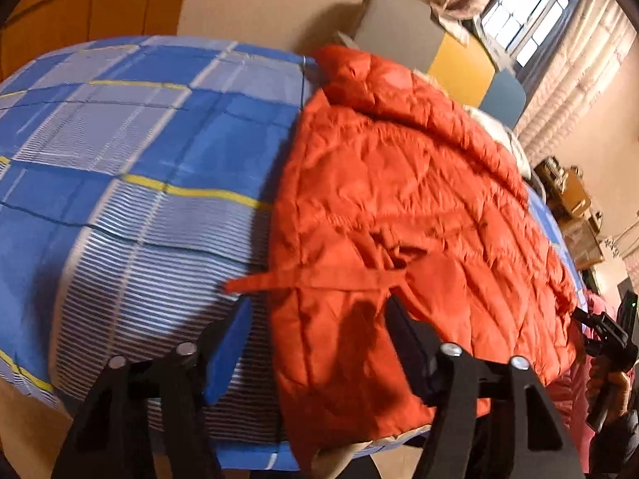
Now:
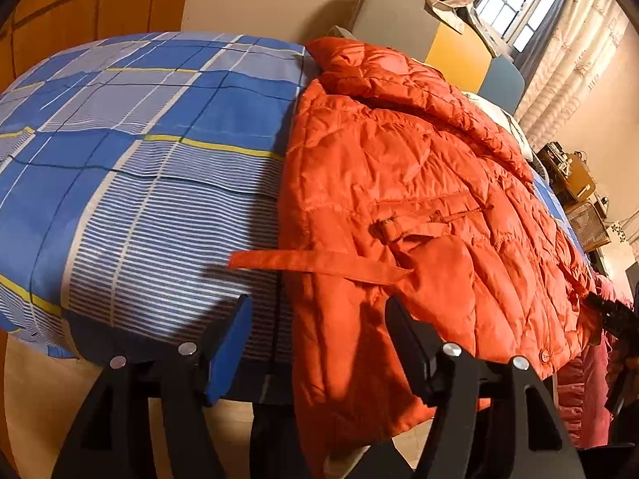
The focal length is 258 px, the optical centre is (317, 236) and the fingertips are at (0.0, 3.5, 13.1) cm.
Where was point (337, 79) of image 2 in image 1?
[341, 91]
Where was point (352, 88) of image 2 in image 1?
[356, 102]
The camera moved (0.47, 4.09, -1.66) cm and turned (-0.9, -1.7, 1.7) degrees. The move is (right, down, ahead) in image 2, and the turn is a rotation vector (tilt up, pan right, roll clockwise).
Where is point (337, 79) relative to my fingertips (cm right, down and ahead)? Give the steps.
Same point in image 1: (341, 91)
Lens distortion: too large to triangulate
Estimated depth ≈ 25.7 cm
Right of the camera ≈ 2.2 cm
Down from the camera ≈ -18.3 cm
From the fingertips = (right, down, depth) - fingertips = (2.2, -18.3, 25.7) - (0.0, 3.5, 13.1) = (2.2, -21.8, 12.6) cm
Is that point where the fingertips would close? no
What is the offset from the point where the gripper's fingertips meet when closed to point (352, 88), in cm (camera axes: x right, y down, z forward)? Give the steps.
Same point in image 1: (356, 102)
Lens distortion: too large to triangulate
Estimated depth ≈ 24.9 cm
Right of the camera ≈ 3.9 cm
Down from the camera ≈ -16.3 cm
From the fingertips = (right, down, depth) - fingertips = (3.9, -16.3, 24.9) - (0.0, 3.5, 13.1) = (3.9, -19.8, 11.8) cm
Is that point where the fingertips would close? no
